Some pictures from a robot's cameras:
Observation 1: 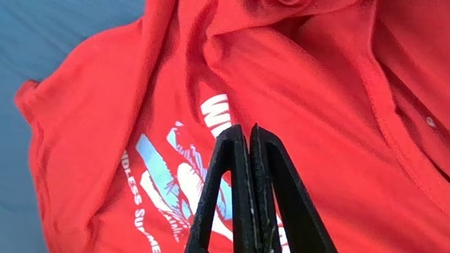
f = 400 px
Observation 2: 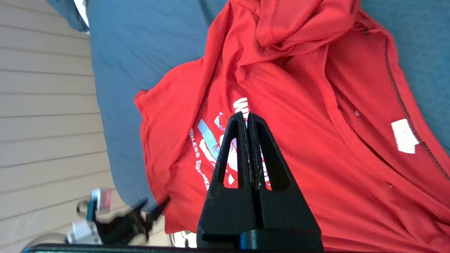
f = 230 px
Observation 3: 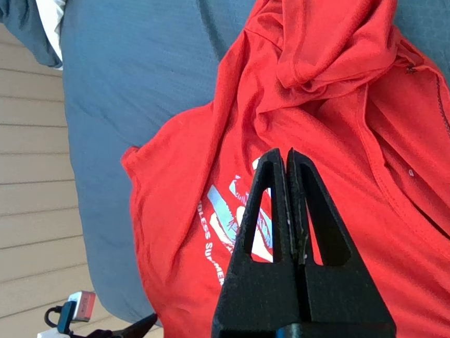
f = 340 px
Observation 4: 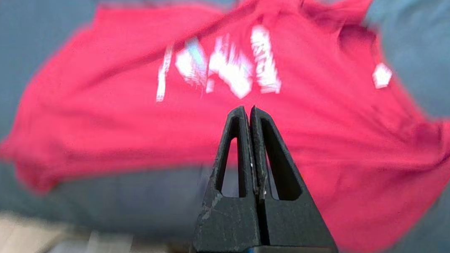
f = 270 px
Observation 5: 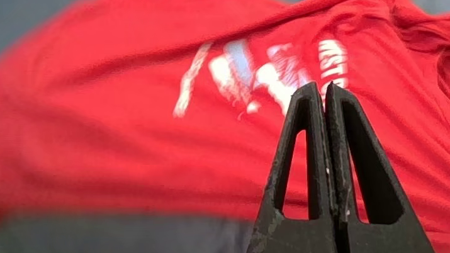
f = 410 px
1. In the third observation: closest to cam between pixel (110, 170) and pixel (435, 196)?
Pixel (435, 196), it seems.
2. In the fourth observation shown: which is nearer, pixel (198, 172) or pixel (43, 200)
Looks like pixel (198, 172).
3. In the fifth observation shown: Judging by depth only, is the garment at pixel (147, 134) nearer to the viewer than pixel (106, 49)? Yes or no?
Yes.
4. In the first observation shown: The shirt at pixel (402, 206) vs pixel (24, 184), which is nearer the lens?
The shirt at pixel (402, 206) sits closer.
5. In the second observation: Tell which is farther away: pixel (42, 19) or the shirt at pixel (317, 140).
Pixel (42, 19) is further away.
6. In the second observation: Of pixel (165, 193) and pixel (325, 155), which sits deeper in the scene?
The more distant is pixel (165, 193).
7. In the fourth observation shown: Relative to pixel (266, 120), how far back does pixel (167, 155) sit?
Around 20.7 centimetres deeper.
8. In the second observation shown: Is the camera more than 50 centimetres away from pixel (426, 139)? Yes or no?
No.
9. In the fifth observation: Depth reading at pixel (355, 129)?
Estimated at 10.7 centimetres.
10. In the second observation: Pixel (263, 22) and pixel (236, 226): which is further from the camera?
Pixel (263, 22) is deeper.
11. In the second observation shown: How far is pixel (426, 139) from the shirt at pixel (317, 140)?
It comes to 9.6 centimetres.
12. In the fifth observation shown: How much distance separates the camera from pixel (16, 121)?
It's 43.1 centimetres away.
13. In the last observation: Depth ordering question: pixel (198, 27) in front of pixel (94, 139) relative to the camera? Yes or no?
No.
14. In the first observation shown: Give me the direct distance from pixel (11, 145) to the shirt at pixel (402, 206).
That's roughly 54.5 centimetres.
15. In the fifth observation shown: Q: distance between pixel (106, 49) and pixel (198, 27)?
Looks like 10.5 centimetres.
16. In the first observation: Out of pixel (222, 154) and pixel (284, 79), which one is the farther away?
Pixel (284, 79), by depth.
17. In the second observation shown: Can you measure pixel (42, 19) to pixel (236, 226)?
Around 178.0 centimetres, point to point.
